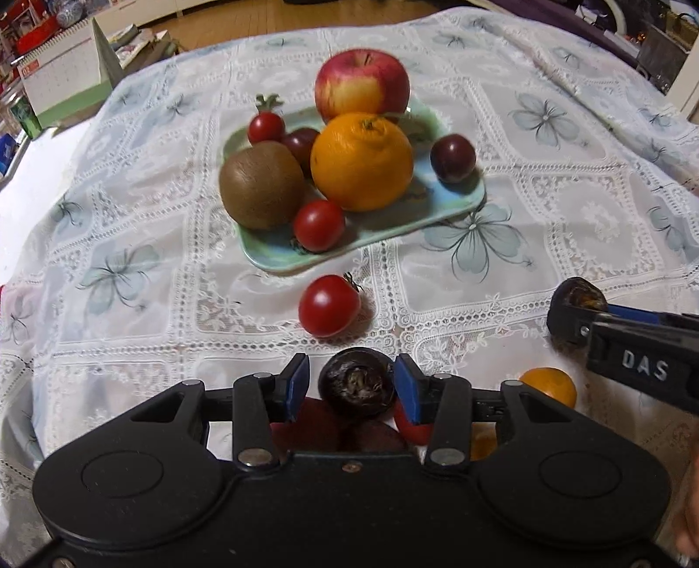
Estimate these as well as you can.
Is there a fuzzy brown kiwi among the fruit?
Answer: Yes, there is.
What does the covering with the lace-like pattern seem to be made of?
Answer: Fabric, or something like it
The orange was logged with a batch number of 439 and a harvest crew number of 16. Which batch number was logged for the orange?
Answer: 439
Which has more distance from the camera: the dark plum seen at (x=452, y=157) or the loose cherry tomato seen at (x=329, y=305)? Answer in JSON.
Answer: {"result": "dark plum"}
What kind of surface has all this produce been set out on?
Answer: It is on a table covered with a pale cloth that has a floral, lace-like pattern.
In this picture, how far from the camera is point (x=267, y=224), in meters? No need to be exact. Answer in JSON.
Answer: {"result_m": 0.21}
